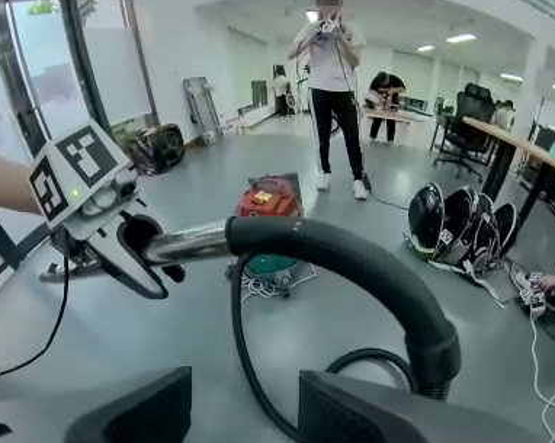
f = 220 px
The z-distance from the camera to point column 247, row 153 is 307.8 cm.
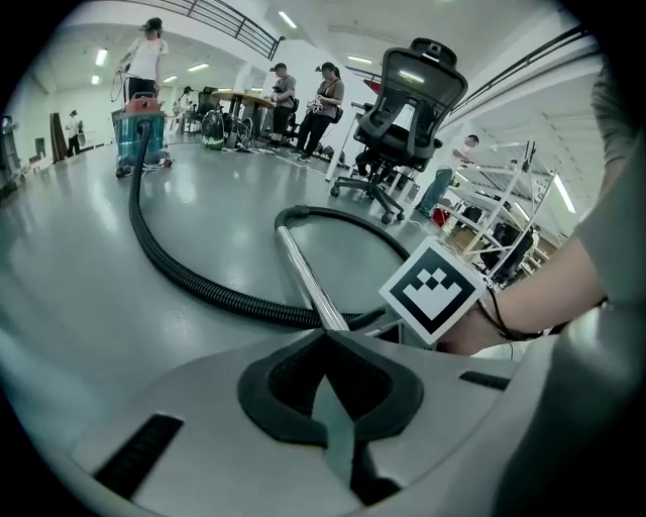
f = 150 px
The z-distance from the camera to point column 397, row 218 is 122.0 cm.
